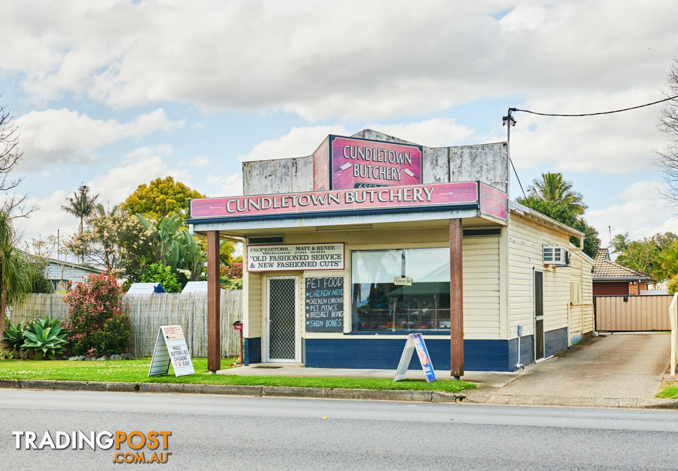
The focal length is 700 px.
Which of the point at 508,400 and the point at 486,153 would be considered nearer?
the point at 508,400

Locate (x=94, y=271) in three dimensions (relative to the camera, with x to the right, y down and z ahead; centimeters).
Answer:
(-1327, 197, 3775)

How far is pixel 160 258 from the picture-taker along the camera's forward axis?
119ft

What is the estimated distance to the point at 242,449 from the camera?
7832mm

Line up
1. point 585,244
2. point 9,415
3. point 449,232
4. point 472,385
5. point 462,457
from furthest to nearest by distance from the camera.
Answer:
point 585,244
point 449,232
point 472,385
point 9,415
point 462,457

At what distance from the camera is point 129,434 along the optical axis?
8648 millimetres

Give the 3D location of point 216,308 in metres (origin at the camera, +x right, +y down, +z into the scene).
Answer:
(-2.68, 1.61, 15.27)

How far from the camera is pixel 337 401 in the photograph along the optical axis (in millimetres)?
12117

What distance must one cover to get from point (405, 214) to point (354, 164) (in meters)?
3.30

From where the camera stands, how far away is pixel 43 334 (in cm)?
2023

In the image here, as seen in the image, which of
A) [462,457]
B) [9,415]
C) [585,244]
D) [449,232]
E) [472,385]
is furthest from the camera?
[585,244]

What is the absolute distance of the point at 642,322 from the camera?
30.3 m

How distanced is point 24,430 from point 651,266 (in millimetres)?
68948

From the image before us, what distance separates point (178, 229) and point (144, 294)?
18.9m

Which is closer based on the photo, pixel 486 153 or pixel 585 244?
pixel 486 153

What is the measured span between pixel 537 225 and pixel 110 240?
29899mm

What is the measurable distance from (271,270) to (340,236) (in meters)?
1.95

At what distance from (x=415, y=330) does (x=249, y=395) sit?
4.34m

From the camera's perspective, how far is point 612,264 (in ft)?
134

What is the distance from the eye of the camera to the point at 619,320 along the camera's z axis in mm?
30375

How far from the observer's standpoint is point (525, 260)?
16.8 m

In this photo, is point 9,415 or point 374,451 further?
point 9,415

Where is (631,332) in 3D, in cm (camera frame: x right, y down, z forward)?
(1275, 424, 3036)
